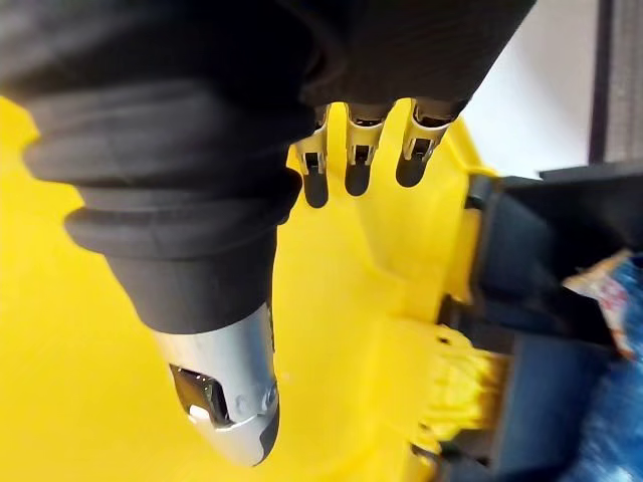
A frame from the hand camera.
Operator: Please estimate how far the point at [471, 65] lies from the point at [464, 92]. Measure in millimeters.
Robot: 13 millimeters
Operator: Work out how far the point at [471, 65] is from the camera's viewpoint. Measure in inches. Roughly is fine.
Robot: 3 inches
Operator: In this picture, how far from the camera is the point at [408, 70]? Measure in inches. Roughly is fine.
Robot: 3 inches
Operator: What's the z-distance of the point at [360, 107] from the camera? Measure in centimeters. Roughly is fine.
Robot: 12 centimeters
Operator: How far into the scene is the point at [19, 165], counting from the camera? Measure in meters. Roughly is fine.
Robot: 0.14 meters
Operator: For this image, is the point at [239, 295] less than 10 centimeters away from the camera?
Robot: Yes
